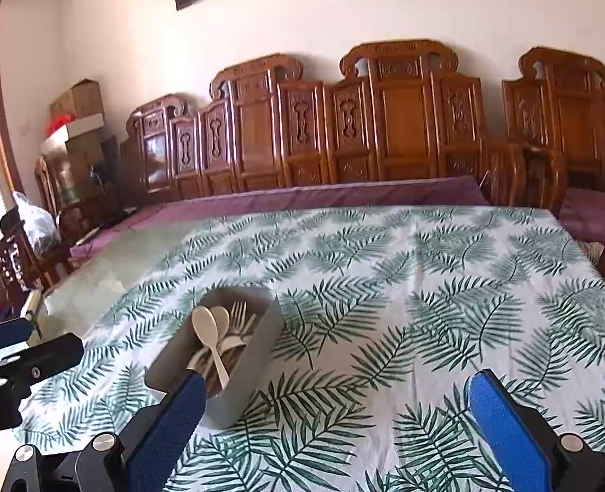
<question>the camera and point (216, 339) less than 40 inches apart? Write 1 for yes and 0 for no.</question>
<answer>1</answer>
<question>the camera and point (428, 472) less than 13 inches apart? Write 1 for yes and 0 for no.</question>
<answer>1</answer>
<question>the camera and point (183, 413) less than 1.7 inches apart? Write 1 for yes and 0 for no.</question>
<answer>0</answer>
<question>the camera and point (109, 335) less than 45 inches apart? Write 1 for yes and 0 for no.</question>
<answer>1</answer>
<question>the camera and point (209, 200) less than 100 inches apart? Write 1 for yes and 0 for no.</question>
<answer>1</answer>
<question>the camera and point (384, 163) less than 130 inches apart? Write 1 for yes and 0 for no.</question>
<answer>1</answer>
